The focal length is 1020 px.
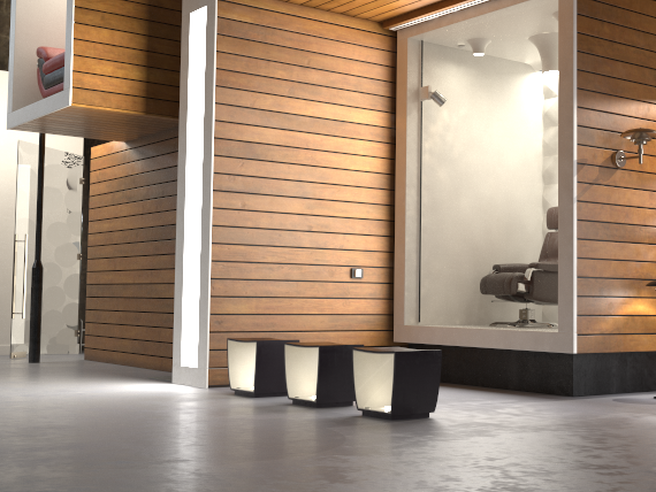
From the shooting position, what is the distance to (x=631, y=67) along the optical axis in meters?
7.48

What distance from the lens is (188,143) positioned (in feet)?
26.6

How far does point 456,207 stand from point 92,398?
3645mm

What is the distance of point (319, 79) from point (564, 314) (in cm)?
283

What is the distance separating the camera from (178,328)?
8.09 metres

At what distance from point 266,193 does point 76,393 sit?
6.86 ft

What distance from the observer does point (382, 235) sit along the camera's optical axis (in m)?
8.67

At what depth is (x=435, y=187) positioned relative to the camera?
880 centimetres

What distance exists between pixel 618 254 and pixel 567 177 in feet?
2.35

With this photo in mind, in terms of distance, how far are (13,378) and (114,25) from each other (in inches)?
119

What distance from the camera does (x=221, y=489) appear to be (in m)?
3.66

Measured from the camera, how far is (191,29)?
26.7 ft

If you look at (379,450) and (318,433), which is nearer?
(379,450)

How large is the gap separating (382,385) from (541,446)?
1.52 metres

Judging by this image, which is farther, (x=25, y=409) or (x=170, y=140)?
(x=170, y=140)

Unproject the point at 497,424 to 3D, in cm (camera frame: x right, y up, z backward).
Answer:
(93, -98, -559)

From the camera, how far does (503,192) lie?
30.4 feet

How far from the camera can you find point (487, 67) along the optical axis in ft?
30.2

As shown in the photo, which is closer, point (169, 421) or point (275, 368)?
point (169, 421)

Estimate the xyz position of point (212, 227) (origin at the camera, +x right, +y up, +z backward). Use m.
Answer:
(-0.87, 0.14, -7.75)

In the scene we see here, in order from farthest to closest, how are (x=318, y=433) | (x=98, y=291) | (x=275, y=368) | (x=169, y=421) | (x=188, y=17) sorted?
(x=98, y=291), (x=188, y=17), (x=275, y=368), (x=169, y=421), (x=318, y=433)

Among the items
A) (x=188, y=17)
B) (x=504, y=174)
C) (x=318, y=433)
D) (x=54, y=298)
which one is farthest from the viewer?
(x=54, y=298)

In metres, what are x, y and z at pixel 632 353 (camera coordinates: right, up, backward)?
(2.30, -0.81, -7.63)
